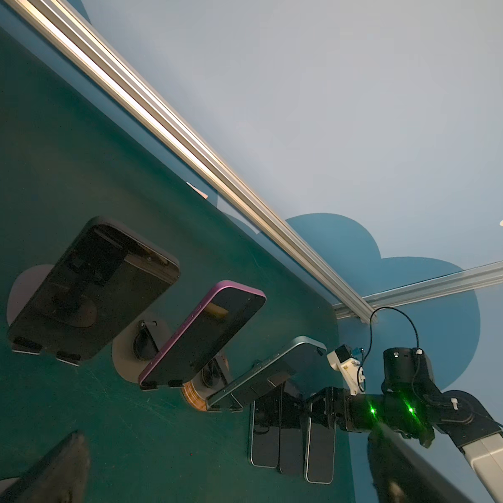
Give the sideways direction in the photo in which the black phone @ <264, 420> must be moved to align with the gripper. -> Left
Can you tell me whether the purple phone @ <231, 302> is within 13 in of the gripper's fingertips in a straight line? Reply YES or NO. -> YES
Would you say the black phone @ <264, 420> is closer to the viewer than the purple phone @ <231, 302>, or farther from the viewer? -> Farther
